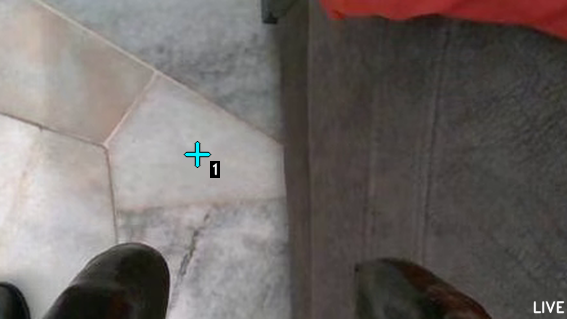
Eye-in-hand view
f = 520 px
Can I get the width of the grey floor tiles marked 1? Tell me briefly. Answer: Looks like 14.5cm.
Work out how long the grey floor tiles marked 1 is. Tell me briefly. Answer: I make the grey floor tiles marked 1 about 21.0cm.
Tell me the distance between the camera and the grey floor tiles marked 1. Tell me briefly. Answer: That's 67.5cm.
